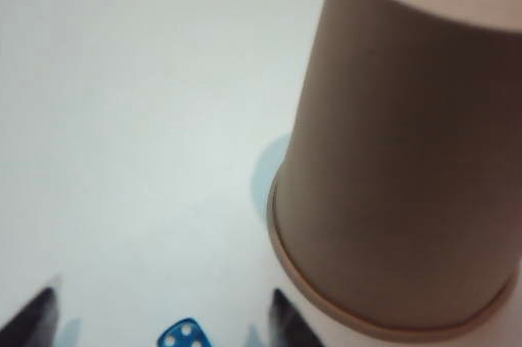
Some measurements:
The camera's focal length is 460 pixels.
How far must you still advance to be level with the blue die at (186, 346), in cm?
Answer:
To be level with the blue die at (186, 346), the gripper must still advance 0.8 cm.
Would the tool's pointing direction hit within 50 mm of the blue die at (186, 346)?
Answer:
Yes
